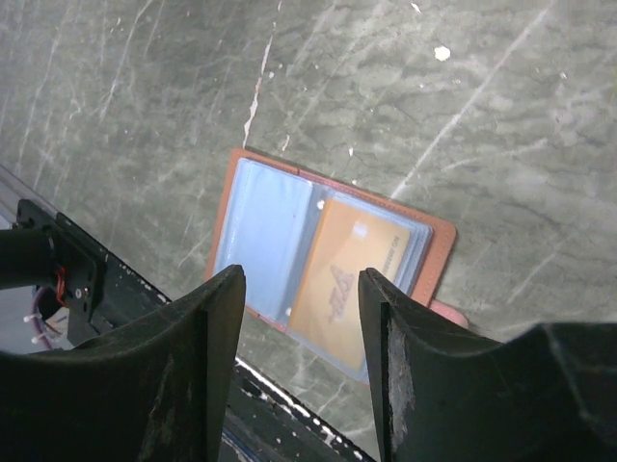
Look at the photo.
The spot at pixel (193, 423) is at a depth of 3.4 inches.
The direct distance between the spot at pixel (382, 429) and the spot at pixel (231, 409) works out to 8.7 inches.
From the lens, the spot at pixel (231, 409) is about 11.2 inches away.
The estimated depth of the spot at pixel (382, 429) from the camera is 3.8 inches.
The spot at pixel (392, 211) is at a depth of 7.9 inches.
